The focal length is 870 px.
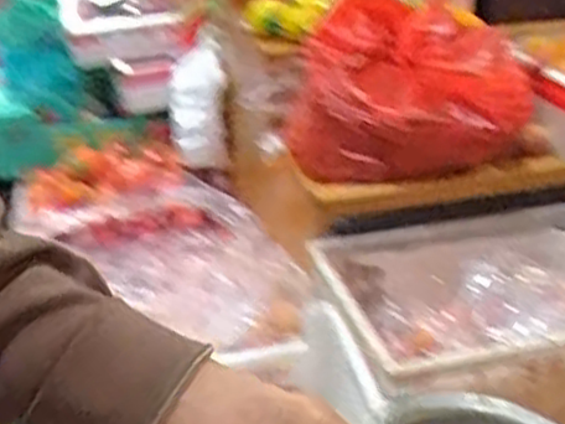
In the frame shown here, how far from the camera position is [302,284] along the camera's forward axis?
4.998 ft

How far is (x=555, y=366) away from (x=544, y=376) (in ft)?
0.072

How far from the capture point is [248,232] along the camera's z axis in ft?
5.918

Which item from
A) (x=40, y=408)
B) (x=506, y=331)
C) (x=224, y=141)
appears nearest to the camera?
(x=40, y=408)

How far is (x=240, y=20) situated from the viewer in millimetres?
1769

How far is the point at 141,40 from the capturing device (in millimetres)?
2307

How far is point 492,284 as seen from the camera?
1295 mm

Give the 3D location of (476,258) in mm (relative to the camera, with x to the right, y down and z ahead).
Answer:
(306, 73, 1344)

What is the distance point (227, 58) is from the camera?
2.080 meters

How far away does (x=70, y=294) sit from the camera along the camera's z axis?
0.460 metres

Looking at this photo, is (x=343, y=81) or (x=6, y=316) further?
(x=343, y=81)

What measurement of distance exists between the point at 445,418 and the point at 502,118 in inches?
32.12

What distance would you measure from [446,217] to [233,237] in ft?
1.583

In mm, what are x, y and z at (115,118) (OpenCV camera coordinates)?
(-440, -249, 2356)

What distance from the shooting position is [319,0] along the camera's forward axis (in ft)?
5.363

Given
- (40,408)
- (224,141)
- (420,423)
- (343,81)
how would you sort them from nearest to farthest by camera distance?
(40,408)
(420,423)
(343,81)
(224,141)

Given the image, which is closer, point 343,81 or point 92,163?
point 343,81

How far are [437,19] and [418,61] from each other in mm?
88

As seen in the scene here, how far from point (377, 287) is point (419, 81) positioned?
345mm

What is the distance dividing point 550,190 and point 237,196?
0.721 m

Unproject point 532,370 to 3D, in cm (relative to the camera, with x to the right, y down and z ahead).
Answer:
(36.2, 23.0, 122.9)

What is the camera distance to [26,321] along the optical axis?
44.9cm

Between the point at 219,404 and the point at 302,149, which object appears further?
the point at 302,149
